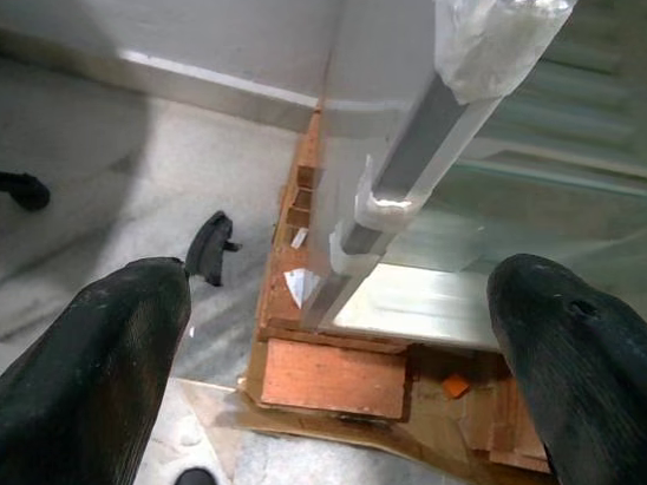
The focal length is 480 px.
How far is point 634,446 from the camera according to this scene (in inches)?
2.37

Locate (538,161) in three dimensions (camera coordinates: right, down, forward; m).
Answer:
(0.150, -0.057, 0.335)

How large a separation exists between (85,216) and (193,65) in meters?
0.307

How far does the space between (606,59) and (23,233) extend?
824 mm

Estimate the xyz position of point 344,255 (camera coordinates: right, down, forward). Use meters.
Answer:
(0.014, 0.009, 0.317)

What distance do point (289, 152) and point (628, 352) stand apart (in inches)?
31.82

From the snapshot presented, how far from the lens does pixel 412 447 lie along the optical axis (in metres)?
0.671

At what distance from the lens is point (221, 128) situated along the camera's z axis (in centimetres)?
84.7

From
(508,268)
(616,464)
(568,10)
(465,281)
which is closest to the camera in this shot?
(616,464)

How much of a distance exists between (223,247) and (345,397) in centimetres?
30.6

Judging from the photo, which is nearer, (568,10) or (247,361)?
(568,10)

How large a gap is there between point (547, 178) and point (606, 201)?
0.065 m

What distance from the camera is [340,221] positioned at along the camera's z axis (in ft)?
1.044

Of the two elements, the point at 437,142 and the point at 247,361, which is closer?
the point at 437,142

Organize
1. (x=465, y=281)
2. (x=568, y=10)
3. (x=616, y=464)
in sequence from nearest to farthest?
1. (x=616, y=464)
2. (x=568, y=10)
3. (x=465, y=281)

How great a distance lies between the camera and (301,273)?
55.5 centimetres

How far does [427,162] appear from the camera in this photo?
0.213m

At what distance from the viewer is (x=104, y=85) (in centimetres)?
85.5

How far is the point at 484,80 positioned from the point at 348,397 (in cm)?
55.5

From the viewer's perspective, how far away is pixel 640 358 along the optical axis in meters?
0.064

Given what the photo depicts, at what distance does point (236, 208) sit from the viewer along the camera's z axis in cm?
79.9

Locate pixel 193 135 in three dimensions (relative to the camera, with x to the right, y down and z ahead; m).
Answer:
(-0.229, -0.189, 0.836)

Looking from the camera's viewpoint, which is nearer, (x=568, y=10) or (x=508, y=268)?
(x=508, y=268)
